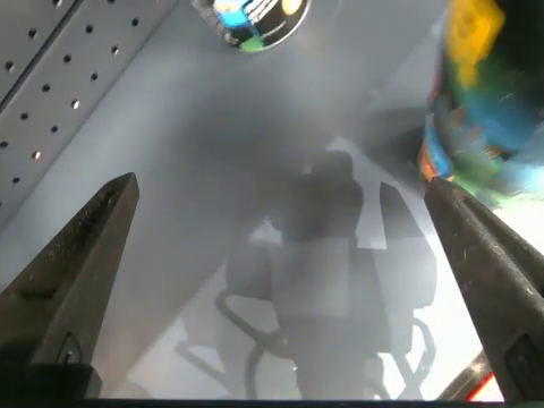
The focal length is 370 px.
Query: From where this photo was taken, how far away is the spot at pixel <71, 340>, in centimeters? Roughly is fine.
Result: Approx. 8 cm
Query: Depth to the spot at pixel <410, 17>, please. (Unit: centimeters) Roughly is fine.
Result: Approx. 22 cm
Query: Length of the straight line joining the spot at pixel <501, 235> and the spot at pixel <353, 321>, in centimeters? Roughly is fine.
Result: Approx. 10 cm
Query: What is the Euclidean distance between the spot at pixel <410, 323> and the spot at pixel <71, 340>, in centimeters? Roughly is fine.
Result: Approx. 15 cm
Query: How much distance separates the camera from the spot at pixel <353, 321>, in centimeters? Roughly is fine.
Result: Approx. 18 cm
Query: How much farther from the viewer is the spot at pixel <121, 67> than the spot at pixel <501, 235>, in centimeters? Roughly is fine.
Result: Approx. 16 cm
Query: I'd like the distance from the camera to the spot at pixel <203, 134>. (Unit: centimeters) Roughly is fine.
Result: Approx. 23 cm
